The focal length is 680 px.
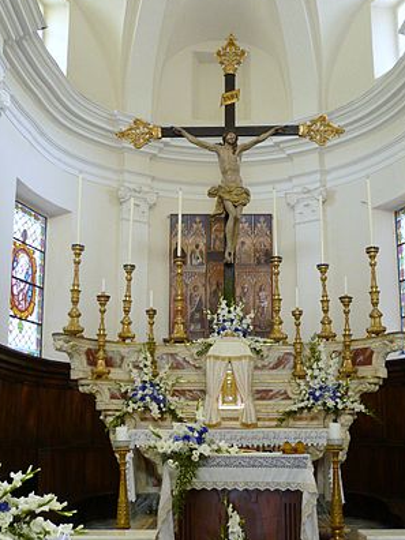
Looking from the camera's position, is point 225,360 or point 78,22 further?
point 78,22

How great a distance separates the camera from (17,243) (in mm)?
10735

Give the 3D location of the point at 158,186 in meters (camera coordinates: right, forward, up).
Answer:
(-0.80, 12.68, 1.53)

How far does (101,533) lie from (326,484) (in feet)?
13.8

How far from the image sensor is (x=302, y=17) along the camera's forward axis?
1248 centimetres

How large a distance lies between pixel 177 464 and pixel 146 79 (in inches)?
365

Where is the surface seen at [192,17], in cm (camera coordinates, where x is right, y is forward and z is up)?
(-17, 1330, 478)

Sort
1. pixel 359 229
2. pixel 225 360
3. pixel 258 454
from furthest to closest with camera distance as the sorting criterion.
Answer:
pixel 359 229 > pixel 225 360 > pixel 258 454

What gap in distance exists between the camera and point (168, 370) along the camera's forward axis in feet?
26.5

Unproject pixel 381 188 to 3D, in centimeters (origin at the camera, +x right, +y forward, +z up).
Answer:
(298, 1137, 134)

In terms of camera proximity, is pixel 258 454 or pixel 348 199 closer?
pixel 258 454

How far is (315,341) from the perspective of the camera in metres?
8.38

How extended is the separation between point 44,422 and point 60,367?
89cm

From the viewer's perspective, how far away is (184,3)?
513 inches

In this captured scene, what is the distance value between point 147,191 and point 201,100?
2.54m

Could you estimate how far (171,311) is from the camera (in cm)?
1202

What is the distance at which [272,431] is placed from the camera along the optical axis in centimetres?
681

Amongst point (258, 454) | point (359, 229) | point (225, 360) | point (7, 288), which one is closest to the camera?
point (258, 454)

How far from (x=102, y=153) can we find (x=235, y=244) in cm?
391

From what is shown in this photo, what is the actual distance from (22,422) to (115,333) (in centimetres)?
268

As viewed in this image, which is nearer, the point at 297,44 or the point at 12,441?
the point at 12,441

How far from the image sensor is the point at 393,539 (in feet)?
11.1

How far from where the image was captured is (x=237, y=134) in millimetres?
10138
